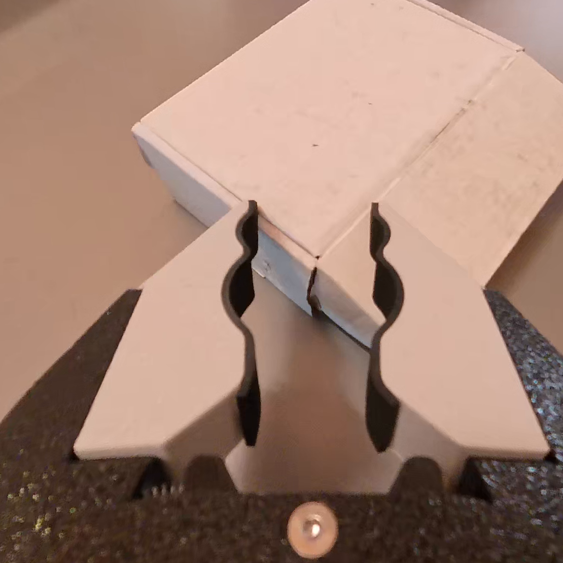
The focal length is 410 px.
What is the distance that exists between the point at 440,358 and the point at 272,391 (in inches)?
4.45

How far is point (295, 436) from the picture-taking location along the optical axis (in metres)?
0.17

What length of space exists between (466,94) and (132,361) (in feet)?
0.56

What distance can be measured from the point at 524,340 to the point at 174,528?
69 mm

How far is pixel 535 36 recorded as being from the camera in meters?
0.26

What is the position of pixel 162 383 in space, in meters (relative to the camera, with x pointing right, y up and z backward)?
(-0.021, -0.018, -0.077)

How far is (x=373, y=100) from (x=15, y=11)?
11.90 inches

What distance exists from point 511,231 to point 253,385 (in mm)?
128

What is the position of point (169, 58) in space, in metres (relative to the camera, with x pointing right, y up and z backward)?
(-0.075, 0.153, -0.275)

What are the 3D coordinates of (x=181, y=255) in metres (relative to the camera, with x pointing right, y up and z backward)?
(-0.025, 0.007, -0.110)

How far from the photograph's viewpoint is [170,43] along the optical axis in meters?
0.28

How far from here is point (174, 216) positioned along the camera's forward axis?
0.22 metres

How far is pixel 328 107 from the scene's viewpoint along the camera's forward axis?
0.558 feet

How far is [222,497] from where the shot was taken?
2.26 inches

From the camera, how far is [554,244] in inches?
7.60

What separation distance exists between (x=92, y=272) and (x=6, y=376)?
0.06 metres

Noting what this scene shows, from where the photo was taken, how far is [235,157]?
6.46 inches

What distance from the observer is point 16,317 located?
0.21 metres
